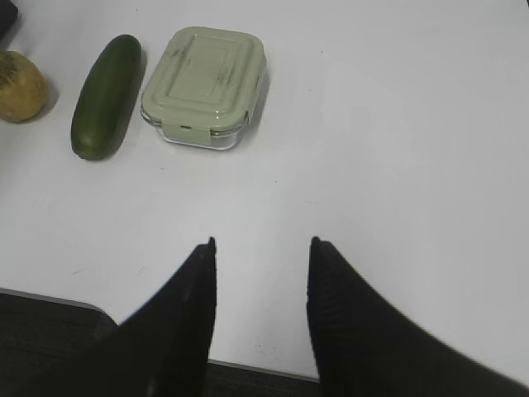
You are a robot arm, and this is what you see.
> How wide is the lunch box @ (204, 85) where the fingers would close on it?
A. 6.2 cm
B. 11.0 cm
B
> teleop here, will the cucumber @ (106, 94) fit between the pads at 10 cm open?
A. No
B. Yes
B
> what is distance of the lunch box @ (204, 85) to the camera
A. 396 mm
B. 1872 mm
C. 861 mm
A
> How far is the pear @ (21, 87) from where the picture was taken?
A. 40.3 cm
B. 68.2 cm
A
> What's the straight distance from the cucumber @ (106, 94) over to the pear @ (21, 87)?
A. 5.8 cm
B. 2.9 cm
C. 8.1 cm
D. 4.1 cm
C
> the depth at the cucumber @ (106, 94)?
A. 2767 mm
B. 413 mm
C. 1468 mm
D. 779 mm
B
